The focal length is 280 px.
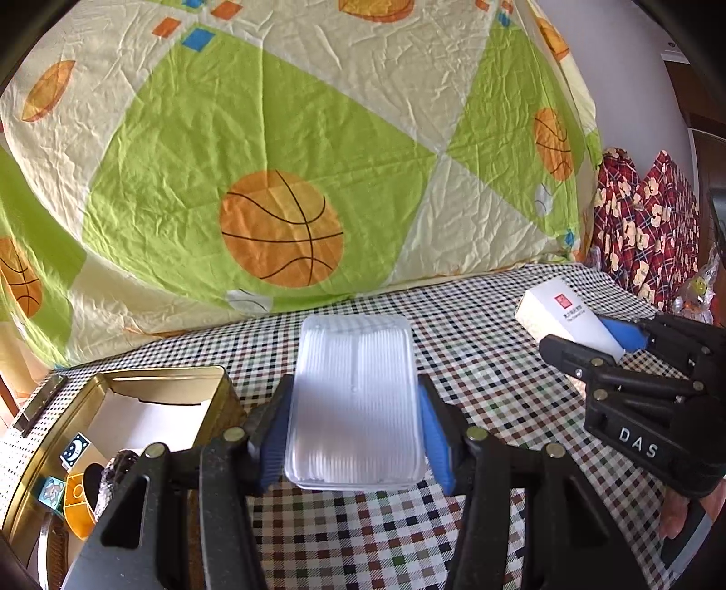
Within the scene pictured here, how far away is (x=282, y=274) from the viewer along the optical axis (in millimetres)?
348

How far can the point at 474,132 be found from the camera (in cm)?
33.8

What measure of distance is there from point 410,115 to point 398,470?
15.67 inches

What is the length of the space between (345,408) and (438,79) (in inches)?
17.54

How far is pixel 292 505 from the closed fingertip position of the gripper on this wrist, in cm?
10.1

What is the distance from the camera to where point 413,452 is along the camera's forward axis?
0.306 feet

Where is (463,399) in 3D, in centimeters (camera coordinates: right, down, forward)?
(9.3, 7.6, 21.5)

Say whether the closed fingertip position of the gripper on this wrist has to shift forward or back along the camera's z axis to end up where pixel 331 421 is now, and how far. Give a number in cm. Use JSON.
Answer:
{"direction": "back", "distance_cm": 3.2}

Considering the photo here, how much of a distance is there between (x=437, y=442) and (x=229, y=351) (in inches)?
12.06

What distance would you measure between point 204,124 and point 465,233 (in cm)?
40.2

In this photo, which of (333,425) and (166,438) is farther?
(166,438)

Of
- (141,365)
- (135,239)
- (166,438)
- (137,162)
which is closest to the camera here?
(166,438)

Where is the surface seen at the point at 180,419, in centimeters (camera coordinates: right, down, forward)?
(-16.3, 10.2, 20.8)

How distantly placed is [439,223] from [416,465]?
1.185 feet

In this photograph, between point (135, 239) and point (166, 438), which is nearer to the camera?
point (166, 438)

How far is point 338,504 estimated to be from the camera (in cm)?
14.4

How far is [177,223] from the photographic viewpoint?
0.28 m

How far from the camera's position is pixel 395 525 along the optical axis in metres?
0.13

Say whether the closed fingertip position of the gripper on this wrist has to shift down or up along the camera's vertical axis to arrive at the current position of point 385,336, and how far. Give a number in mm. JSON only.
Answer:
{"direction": "up", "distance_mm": 23}

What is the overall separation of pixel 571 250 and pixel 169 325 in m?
0.79

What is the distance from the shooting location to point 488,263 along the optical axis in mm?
434

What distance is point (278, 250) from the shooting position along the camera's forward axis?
1.094 feet

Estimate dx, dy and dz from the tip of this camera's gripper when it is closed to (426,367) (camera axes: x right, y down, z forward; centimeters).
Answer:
(7.0, 2.2, 13.2)

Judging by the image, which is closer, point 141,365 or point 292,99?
point 292,99

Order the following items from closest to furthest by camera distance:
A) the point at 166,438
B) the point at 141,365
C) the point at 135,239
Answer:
the point at 166,438
the point at 135,239
the point at 141,365

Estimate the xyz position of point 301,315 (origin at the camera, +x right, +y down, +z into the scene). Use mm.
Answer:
(-76, 7, 395)

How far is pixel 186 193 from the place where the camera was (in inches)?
10.63
